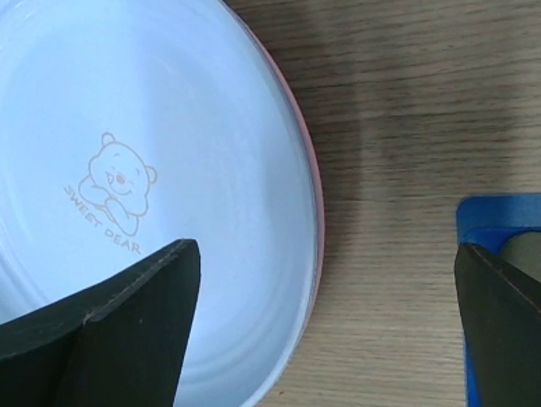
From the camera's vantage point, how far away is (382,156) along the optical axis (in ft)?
0.642

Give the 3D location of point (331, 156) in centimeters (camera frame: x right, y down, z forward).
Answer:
(2.3, -1.8, 20.4)

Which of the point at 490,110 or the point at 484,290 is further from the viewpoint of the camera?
the point at 490,110

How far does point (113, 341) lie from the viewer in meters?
0.098

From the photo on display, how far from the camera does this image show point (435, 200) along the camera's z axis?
19.1 cm

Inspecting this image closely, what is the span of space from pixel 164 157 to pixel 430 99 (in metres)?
0.105

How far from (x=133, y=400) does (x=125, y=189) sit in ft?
0.445

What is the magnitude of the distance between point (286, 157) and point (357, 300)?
0.069 meters

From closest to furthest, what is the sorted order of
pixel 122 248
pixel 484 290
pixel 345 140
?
pixel 484 290 → pixel 345 140 → pixel 122 248

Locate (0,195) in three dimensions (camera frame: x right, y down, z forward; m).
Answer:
(-0.121, -0.004, 0.257)

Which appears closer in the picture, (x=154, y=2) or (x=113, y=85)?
(x=154, y=2)

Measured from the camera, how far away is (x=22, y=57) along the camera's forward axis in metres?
0.228

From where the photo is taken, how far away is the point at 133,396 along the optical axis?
108 millimetres

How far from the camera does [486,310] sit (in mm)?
118

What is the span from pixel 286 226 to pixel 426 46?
8.0 centimetres

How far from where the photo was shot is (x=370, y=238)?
20.5cm

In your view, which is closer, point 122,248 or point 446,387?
point 446,387

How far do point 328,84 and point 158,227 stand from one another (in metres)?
0.092

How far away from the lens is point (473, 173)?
0.603 ft

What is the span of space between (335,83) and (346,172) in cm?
3.4

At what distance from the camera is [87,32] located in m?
0.213

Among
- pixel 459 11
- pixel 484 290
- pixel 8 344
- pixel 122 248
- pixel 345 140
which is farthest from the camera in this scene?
pixel 122 248

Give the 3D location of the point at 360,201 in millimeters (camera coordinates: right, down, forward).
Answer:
(35, -1, 203)
